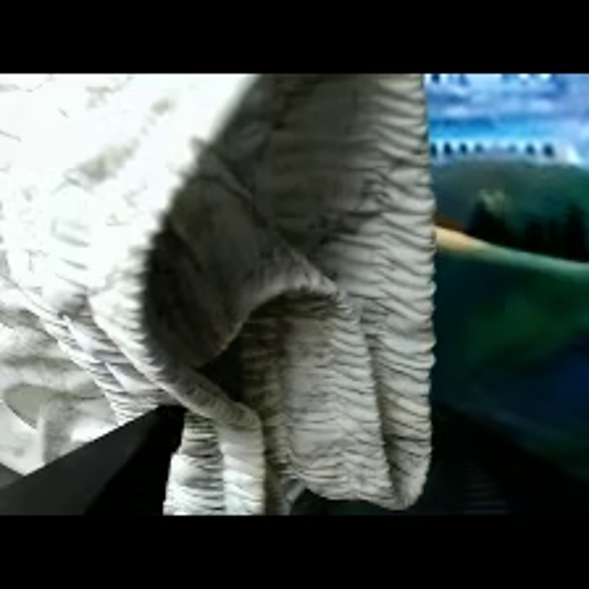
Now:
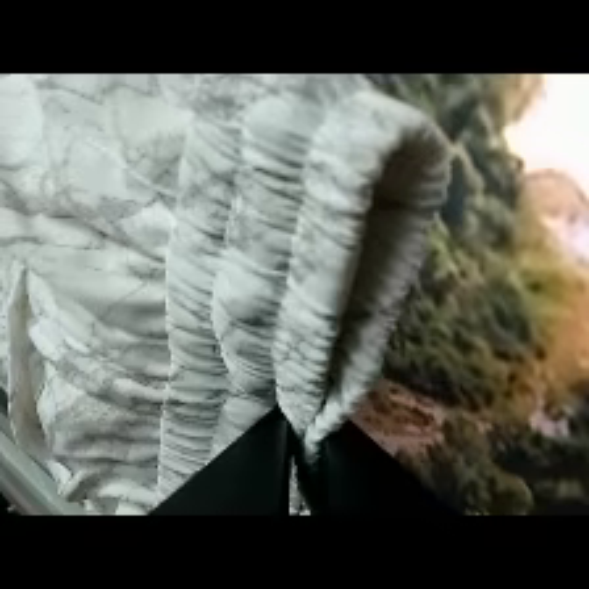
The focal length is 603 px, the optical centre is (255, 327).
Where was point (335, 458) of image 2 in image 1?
on the gripper
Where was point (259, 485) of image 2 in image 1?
on the gripper
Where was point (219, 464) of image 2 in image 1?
on the gripper
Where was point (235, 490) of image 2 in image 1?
on the gripper
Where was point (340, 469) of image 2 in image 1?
on the gripper
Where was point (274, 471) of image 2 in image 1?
on the gripper
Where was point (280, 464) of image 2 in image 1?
on the gripper
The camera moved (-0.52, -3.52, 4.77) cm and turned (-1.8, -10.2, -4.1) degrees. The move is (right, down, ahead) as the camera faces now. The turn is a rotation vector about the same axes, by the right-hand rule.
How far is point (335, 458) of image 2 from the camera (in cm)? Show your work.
Same point in image 1: it moves with the camera, so can't triangulate
Depth by eye: about 13.1 cm
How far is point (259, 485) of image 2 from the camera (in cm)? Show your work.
Same point in image 1: it moves with the camera, so can't triangulate
Depth by eye: about 11.6 cm
